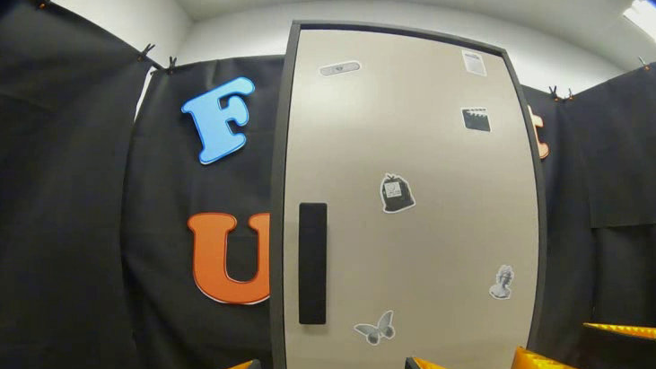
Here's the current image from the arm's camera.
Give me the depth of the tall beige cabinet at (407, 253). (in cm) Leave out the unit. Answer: 30.1
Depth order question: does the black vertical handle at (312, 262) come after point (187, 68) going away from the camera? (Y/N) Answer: N.
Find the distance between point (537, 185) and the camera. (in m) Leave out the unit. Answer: 0.325
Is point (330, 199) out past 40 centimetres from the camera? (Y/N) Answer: N.
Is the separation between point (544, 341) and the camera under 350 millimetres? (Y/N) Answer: N.
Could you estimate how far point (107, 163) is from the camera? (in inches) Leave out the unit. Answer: 26.9
